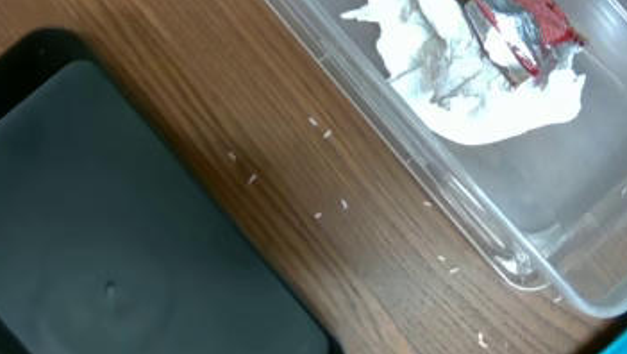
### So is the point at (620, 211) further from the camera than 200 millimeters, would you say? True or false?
true

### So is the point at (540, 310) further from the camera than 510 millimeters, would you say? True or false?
false

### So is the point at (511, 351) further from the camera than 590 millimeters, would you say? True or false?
false

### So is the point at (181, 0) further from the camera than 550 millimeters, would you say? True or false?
false

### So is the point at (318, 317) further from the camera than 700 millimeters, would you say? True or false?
false

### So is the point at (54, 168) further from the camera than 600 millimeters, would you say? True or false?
false

